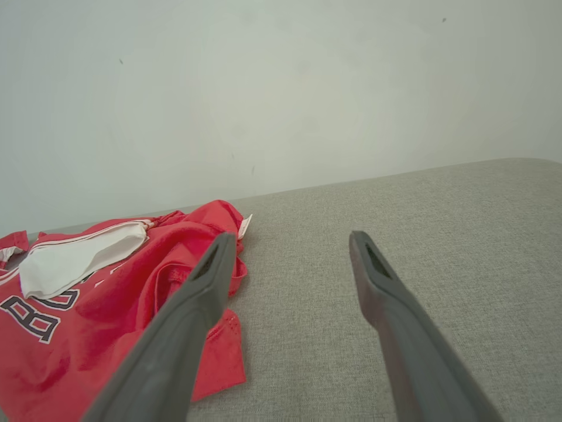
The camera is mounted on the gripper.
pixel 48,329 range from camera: 25.2 centimetres
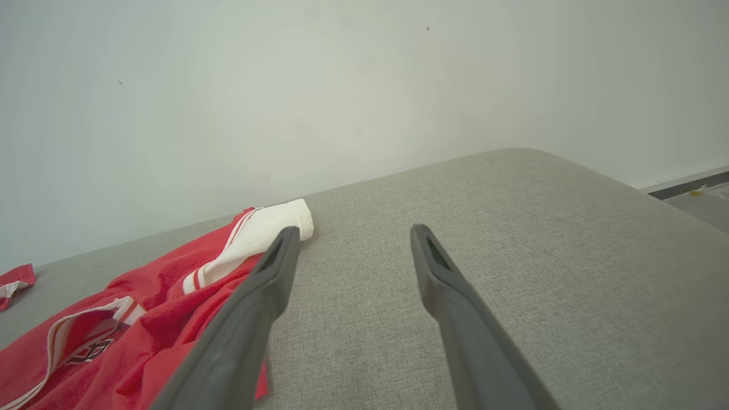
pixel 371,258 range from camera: 26.7 centimetres
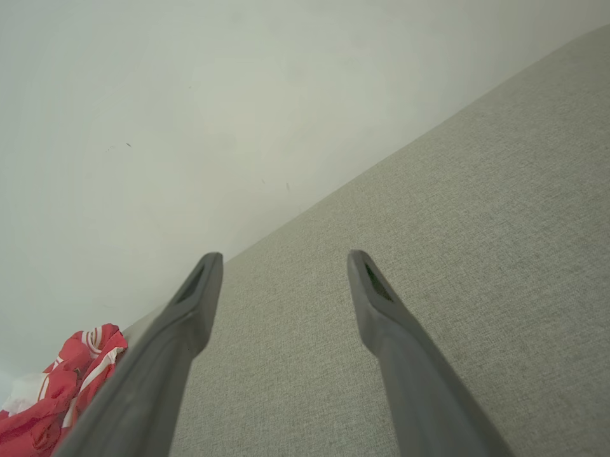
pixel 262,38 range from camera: 46.9 centimetres
